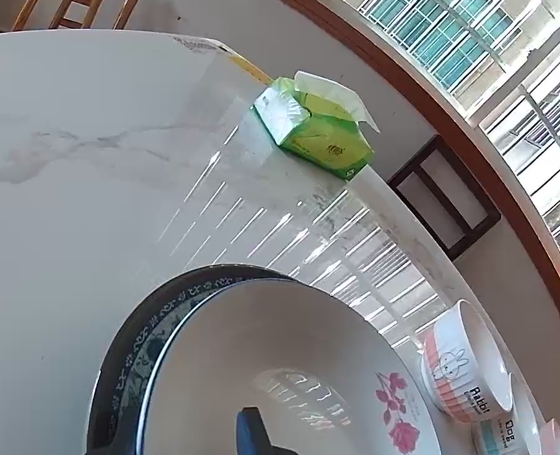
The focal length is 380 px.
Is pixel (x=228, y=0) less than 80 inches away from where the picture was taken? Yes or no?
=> yes
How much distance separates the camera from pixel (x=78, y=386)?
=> roughly 5.0 inches
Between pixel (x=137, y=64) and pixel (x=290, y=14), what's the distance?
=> roughly 35.7 inches
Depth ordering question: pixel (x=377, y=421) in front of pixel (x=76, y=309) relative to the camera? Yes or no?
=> no
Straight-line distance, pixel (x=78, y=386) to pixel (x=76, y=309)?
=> roughly 1.5 inches
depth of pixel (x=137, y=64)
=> roughly 15.0 inches
